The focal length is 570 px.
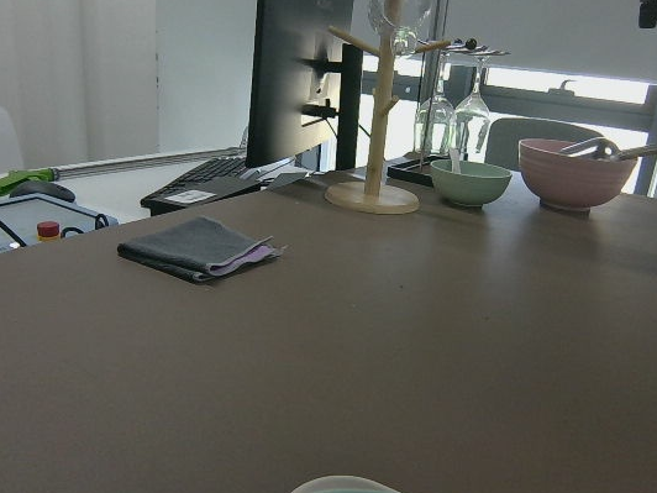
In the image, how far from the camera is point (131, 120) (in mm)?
2340

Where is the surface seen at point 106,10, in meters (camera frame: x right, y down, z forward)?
(-0.847, -0.903, 2.250)

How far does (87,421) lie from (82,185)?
3.242 ft

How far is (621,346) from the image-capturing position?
19.49 inches

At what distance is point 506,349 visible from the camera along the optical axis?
0.47m

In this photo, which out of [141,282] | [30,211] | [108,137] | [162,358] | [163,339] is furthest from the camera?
[108,137]

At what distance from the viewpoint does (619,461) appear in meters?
0.35

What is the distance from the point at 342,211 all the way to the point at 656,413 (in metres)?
0.52

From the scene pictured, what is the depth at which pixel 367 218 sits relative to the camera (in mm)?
820

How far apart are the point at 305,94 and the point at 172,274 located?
600mm

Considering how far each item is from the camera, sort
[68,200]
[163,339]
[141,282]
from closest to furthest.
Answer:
[163,339] < [141,282] < [68,200]

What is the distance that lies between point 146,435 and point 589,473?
265mm

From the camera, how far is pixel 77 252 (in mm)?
605

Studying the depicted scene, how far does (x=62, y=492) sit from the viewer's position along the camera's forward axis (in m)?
0.30

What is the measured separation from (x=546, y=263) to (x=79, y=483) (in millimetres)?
565

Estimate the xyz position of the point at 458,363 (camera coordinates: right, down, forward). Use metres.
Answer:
(0.103, 0.092, 0.447)

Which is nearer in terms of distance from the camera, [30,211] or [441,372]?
[441,372]

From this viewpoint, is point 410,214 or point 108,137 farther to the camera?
point 108,137

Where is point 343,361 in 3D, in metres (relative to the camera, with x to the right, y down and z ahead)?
(0.012, 0.088, 0.439)

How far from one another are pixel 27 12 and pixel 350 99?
1.87 metres

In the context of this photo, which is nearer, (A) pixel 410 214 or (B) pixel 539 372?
(B) pixel 539 372

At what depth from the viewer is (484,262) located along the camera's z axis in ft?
2.21

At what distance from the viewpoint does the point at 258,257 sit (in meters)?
0.62
